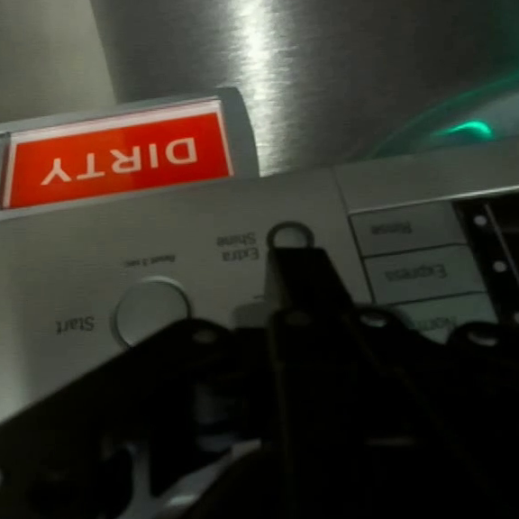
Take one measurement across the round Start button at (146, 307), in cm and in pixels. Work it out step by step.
Physical size ≈ 2.3 cm
Edges: (110, 326), (183, 289)
Apparent size = √((183 − 110)² + (326 − 289)²) = 82 px
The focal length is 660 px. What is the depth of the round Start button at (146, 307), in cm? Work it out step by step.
Depth = focal length × physical size / apparent size = 660 × 2.3 / 82 = 18.5 cm
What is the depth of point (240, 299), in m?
0.180
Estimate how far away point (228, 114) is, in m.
0.243
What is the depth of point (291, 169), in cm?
22.7
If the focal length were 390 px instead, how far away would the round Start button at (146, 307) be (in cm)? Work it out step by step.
Depth = focal length × physical size / apparent size = 390 × 2.3 / 82 = 10.9 cm
